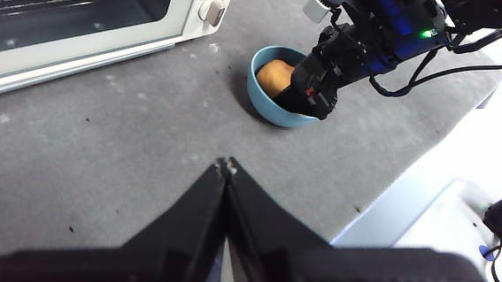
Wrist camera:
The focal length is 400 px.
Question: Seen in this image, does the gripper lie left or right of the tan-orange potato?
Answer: left

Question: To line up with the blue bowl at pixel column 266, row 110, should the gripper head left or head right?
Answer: right

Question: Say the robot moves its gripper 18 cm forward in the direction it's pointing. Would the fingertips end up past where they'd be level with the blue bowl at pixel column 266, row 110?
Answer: nope

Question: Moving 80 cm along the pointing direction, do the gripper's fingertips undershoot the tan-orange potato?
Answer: nope

